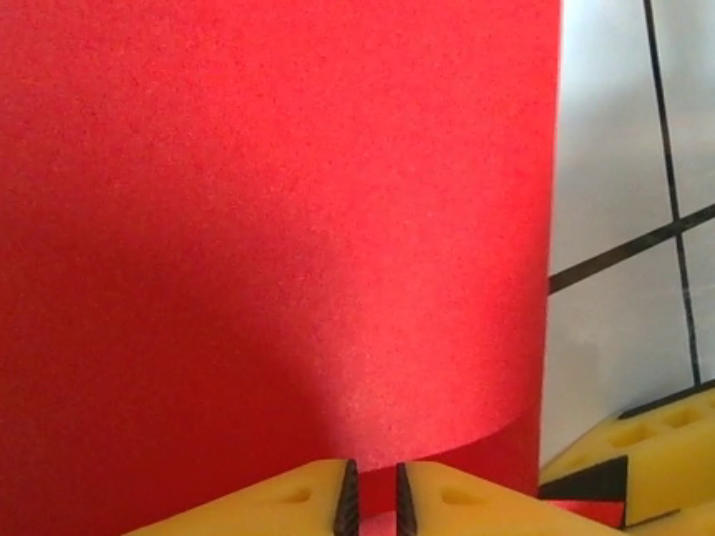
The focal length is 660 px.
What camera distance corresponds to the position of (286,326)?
4.08 inches

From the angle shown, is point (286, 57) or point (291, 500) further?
point (286, 57)

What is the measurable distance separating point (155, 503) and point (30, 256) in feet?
0.123

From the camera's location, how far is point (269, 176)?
3.98 inches

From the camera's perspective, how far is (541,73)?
14.0 centimetres

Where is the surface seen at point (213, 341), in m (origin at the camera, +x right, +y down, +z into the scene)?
(-0.021, 0.011, 0.096)

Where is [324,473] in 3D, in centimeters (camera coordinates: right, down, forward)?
(-0.4, 2.6, 8.5)

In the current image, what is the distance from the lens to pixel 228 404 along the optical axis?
98mm

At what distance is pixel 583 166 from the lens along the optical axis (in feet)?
0.494

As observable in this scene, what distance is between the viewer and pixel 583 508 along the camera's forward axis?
13.3 cm

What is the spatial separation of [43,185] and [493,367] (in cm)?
8.9

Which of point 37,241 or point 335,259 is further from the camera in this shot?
point 335,259

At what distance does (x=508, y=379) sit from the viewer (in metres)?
0.135

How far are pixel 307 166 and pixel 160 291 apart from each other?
31mm

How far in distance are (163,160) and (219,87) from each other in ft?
0.046

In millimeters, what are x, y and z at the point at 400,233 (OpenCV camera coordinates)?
(8, -6, 117)

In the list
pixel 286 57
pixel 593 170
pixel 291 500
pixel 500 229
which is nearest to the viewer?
pixel 291 500

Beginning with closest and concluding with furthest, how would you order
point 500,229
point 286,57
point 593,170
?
point 286,57
point 500,229
point 593,170

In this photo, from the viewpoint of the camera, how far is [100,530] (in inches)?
3.44

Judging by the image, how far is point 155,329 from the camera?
91 millimetres
